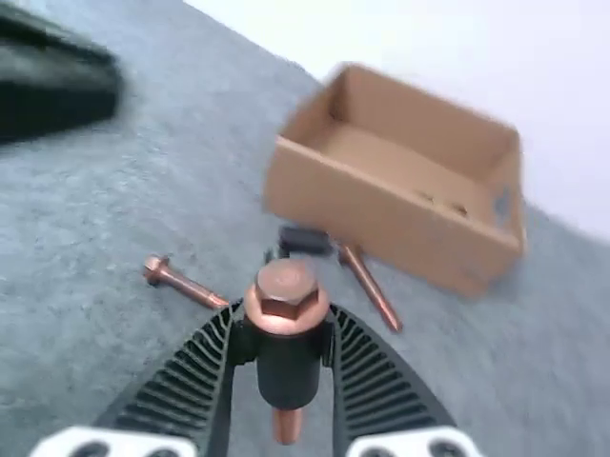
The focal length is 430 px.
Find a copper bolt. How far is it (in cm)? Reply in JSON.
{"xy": [157, 271], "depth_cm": 26.7}
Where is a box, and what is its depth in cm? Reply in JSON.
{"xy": [384, 166], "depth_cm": 43.5}
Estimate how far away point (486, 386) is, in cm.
28.7
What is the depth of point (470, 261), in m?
0.311
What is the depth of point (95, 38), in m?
0.463
